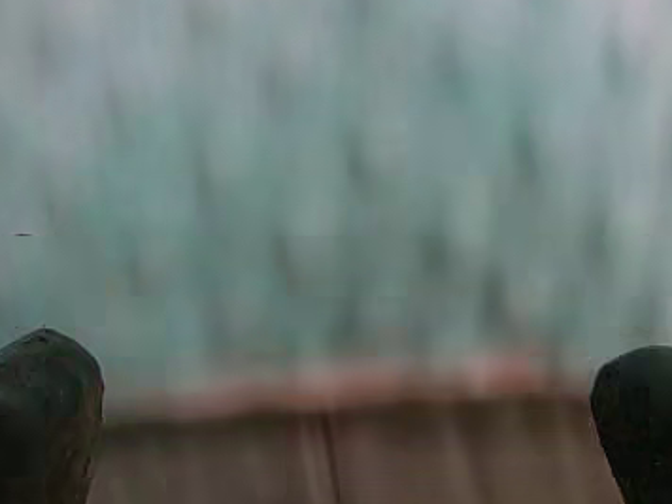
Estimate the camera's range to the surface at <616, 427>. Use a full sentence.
The surface at <616, 427> has a depth from the camera of 10.0cm.
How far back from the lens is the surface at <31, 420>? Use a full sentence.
By my estimate, the surface at <31, 420> is 7.5cm from the camera.
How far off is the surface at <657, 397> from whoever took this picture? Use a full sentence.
Measured from the camera, the surface at <657, 397> is 9.2cm away.
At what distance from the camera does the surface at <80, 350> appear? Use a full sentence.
The surface at <80, 350> lies at roughly 10.1cm from the camera.
